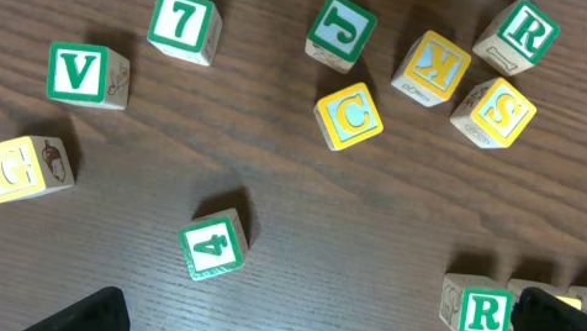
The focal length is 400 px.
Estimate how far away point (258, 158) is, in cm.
24.9
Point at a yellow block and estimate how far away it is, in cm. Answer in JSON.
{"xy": [9, 164], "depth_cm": 21.0}
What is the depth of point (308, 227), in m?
0.25
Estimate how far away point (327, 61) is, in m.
0.24
